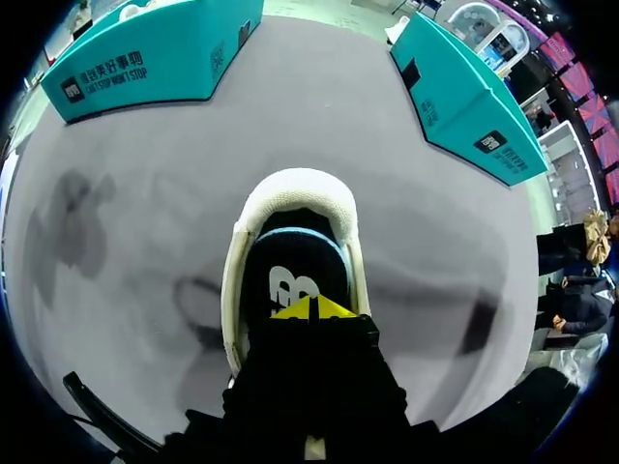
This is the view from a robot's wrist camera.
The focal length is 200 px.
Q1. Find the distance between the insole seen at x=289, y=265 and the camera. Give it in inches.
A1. Its depth is about 4.2 in.

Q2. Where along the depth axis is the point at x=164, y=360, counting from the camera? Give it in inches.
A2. Close to 4.9 in.

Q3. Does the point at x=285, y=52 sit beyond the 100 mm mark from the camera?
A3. Yes

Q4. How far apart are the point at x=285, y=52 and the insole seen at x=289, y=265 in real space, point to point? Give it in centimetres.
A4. Just about 34.0 cm.

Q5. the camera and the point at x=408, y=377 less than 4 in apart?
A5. No

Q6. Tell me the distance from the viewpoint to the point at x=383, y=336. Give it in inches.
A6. Looks like 7.2 in.

